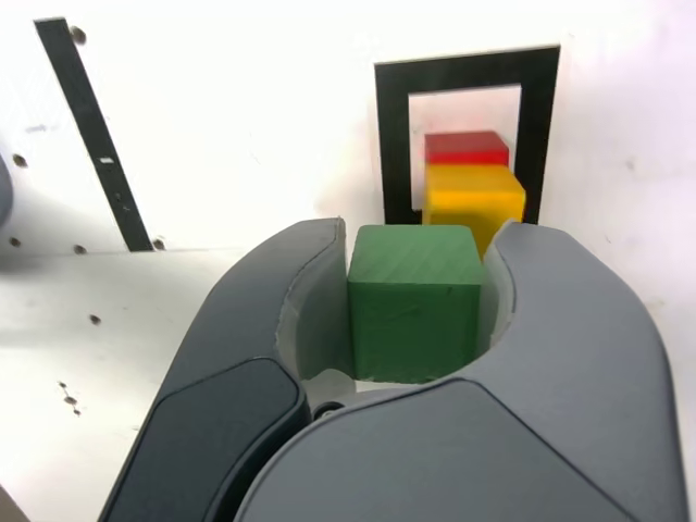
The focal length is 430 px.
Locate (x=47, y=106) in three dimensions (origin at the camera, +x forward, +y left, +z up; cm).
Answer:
(26.3, 18.6, 9.7)

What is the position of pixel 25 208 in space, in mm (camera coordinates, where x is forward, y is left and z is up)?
(302, 229, 38)

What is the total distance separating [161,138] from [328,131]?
0.11 metres

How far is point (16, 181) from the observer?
0.29 meters

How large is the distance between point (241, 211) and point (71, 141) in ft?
0.39

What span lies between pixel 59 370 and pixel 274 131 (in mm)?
310

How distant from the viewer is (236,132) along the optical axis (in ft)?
0.85

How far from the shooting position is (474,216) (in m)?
0.18

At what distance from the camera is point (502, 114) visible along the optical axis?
9.42 inches

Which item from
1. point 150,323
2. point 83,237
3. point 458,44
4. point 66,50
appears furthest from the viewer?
point 150,323

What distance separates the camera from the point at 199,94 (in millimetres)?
250

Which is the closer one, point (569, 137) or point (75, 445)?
point (569, 137)

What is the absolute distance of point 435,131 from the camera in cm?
24.7

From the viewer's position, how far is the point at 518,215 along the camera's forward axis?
0.18 metres

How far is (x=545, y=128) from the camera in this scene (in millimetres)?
241

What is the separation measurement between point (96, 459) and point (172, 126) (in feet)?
1.27

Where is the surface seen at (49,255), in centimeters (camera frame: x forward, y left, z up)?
(32.0, 22.5, 0.5)

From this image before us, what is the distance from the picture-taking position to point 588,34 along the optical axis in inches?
8.49

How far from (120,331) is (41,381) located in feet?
0.39

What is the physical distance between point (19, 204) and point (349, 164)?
24.0 centimetres

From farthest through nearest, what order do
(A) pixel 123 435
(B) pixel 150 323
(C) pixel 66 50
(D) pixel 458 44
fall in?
1. (A) pixel 123 435
2. (B) pixel 150 323
3. (C) pixel 66 50
4. (D) pixel 458 44

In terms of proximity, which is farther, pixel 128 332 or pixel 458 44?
pixel 128 332

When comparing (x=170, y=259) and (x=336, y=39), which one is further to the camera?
(x=170, y=259)
